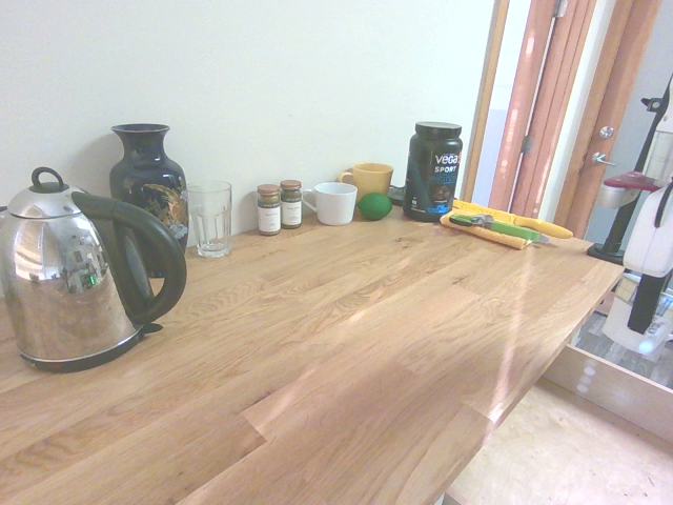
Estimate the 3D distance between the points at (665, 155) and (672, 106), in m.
0.047
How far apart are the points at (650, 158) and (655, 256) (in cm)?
11.4
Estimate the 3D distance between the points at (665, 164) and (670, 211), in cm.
6.8
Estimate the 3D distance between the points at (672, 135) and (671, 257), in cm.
12.6
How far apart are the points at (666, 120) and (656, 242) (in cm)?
12.9
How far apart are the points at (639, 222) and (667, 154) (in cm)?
8.1
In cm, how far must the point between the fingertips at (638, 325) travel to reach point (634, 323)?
1.0
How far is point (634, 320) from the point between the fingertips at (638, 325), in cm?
1.3
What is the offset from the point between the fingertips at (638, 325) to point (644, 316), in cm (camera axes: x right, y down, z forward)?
-0.6, -1.4, -1.6
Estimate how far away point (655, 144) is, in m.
0.409
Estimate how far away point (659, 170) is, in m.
0.403
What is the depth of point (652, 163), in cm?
41.2
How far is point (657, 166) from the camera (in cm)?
40.5
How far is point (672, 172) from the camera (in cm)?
39.2
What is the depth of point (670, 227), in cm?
36.0
